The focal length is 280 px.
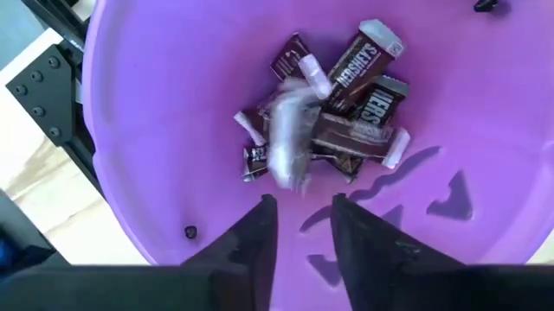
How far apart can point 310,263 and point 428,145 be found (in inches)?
3.98

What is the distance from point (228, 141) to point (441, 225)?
0.13m

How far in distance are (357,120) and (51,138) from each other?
0.25 metres

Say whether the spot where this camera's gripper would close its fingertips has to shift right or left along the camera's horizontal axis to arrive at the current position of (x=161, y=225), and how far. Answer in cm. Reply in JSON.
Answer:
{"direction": "left", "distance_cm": 6.6}

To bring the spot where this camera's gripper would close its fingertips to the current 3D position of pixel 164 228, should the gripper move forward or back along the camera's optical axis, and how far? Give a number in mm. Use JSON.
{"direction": "forward", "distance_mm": 24}

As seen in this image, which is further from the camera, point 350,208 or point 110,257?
point 110,257

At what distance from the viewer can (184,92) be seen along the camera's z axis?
14.4 cm

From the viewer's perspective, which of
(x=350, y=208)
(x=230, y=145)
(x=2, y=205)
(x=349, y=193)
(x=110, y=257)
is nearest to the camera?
(x=350, y=208)

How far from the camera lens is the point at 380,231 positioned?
75 mm

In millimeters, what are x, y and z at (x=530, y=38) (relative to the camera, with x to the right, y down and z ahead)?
(84, -40, 93)

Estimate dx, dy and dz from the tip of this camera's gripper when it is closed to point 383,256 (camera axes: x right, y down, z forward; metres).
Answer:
(0.013, 0.003, -0.047)

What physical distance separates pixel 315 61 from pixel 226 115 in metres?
0.07

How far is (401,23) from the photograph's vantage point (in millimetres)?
163

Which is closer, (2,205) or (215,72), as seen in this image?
(215,72)

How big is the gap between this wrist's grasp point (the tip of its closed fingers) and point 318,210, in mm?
89

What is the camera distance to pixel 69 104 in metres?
0.23

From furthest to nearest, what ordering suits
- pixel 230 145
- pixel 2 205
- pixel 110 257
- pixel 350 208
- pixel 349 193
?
pixel 2 205 → pixel 110 257 → pixel 349 193 → pixel 230 145 → pixel 350 208

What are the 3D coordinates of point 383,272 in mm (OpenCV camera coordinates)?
(24, 26, 64)

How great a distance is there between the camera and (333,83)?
19.2cm

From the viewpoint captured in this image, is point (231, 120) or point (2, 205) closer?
point (231, 120)

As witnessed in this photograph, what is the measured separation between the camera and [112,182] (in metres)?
0.11

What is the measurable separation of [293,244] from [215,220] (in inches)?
1.86

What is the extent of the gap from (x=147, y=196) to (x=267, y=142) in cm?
8.7

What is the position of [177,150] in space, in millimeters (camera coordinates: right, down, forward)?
(-54, -4, 146)

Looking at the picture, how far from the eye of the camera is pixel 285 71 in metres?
0.20

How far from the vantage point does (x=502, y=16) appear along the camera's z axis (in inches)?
3.92

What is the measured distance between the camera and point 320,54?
20.1cm
